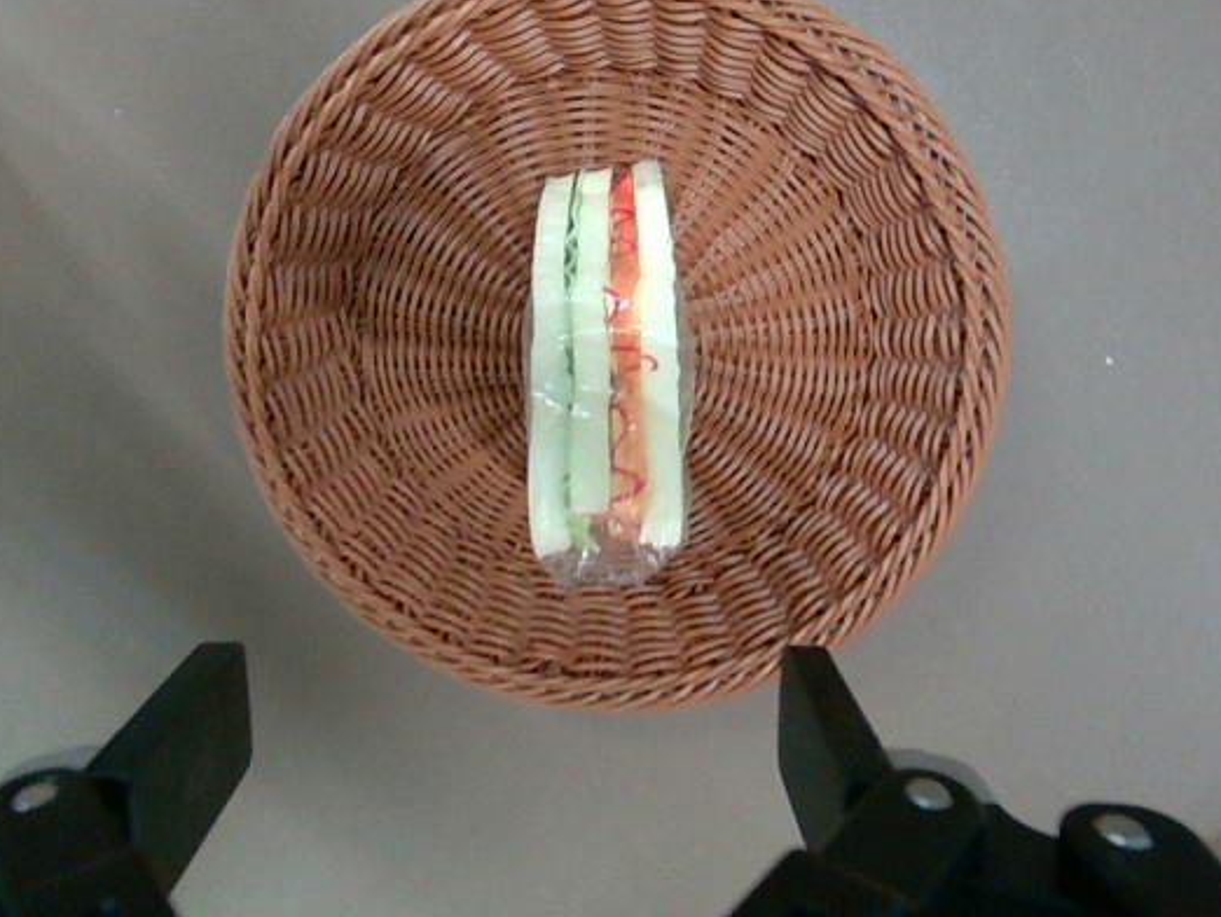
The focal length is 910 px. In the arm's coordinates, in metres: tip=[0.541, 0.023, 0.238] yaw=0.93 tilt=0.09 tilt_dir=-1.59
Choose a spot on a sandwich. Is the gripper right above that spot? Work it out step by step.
Sandwich: pixel (606, 391)
Going straight down, the gripper lands at: (576, 450)
Offset right in the image ≈ 0.010 m
Offset up in the image ≈ 0.015 m
Image right, in the arm's axes = (cos(yaw), sin(yaw)) = (cos(0.93), sin(0.93)) = (0.598, 0.802)
Image up, in the arm's axes = (-sin(yaw), cos(yaw)) = (-0.802, 0.598)
Move = offset right × image right + offset up × image up = 0.010 × (0.598, 0.802) + 0.015 × (-0.802, 0.598) = (-0.006, 0.017) m
Target = tip + move = (0.541, 0.023) + (-0.006, 0.017) = (0.535, 0.040) m
Length of the move = √((-0.006)² + 0.017²) = 0.018 m
Lined up (within 0.02 m)? 0.018 < 0.02, so yes
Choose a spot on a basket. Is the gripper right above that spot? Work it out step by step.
Basket: pixel (375, 333)
Going straight down, the gripper lands at: (576, 450)
Offset right in the image ≈ -0.094 m
Offset up in the image ≈ 0.017 m
Image right, in the arm's axes = (cos(yaw), sin(yaw)) = (cos(0.93), sin(0.93)) = (0.598, 0.802)
Image up, in the arm's axes = (-sin(yaw), cos(yaw)) = (-0.802, 0.598)
Move = offset right × image right + offset up × image up = -0.094 × (0.598, 0.802) + 0.017 × (-0.802, 0.598) = (-0.070, -0.065) m
Target = tip + move = (0.541, 0.023) + (-0.070, -0.065) = (0.471, -0.042) m
Length of the move = √((-0.070)² + (-0.065)²) = 0.096 m
Lined up (within 0.02 m)? 0.096 ≥ 0.02, so no
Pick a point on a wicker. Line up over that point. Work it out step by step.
Wicker: pixel (518, 642)
Going straight down, the gripper lands at: (576, 450)
Offset right in the image ≈ -0.032 m
Offset up in the image ≈ -0.110 m
Image right, in the arm's axes = (cos(yaw), sin(yaw)) = (cos(0.93), sin(0.93)) = (0.598, 0.802)
Image up, in the arm's axes = (-sin(yaw), cos(yaw)) = (-0.802, 0.598)
Move = offset right × image right + offset up × image up = -0.032 × (0.598, 0.802) + (-0.110) × (-0.802, 0.598) = (0.069, -0.091) m
Target = tip + move = (0.541, 0.023) + (0.069, -0.091) = (0.610, -0.068) m
Length of the move = √(0.069² + (-0.091)²) = 0.114 m
Lined up to begin with (within 0.02 m)? 0.114 ≥ 0.02, so no
